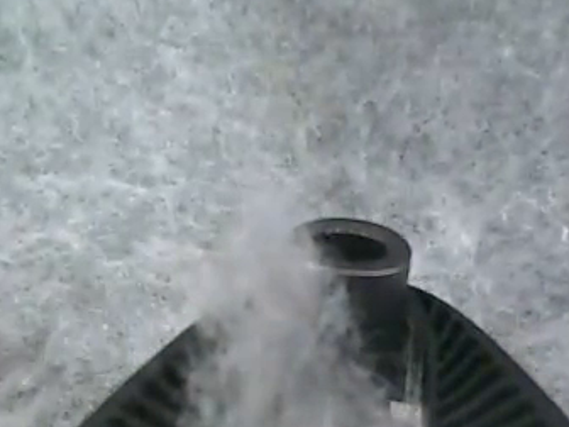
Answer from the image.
Query: Distance of the black sleeve @ (359, 268) from the lens? Roughly is fine. Say it as you would aloud.
Result: Eleven centimetres
Query: Point (198, 388) is how far from the camera? Roughly is fine. Say it as you would aloud.
Result: Eleven centimetres
Query: Is point (144, 326) nearer to the camera than point (246, 363), or the other way round?
Result: Point (246, 363)
Query: Which of these is closer to the viewer: point (331, 305) or point (471, 171)?
Result: Point (331, 305)
Query: Where along the depth axis is point (285, 36), counting from the camera? Roughly is fine. Say it as you would aloud.
Result: Fifteen centimetres
Query: Depth of point (402, 399) from the viewer? Roughly is fine. Say it as you would aloud.
Result: Eleven centimetres
